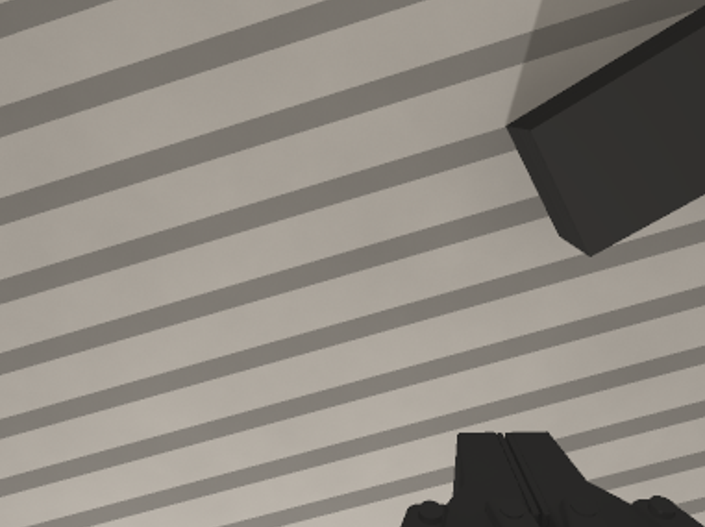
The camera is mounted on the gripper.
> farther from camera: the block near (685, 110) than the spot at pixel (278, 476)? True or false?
False
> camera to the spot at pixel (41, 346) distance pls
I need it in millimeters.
Roughly 211 millimeters.
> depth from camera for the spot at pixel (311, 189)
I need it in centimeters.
It's 19.1 centimeters away.
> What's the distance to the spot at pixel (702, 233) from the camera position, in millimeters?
Roughly 194 millimeters from the viewpoint.
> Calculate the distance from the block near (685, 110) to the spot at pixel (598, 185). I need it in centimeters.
Approximately 3.3 centimeters.
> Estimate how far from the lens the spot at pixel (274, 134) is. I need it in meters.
The depth is 0.185 meters.
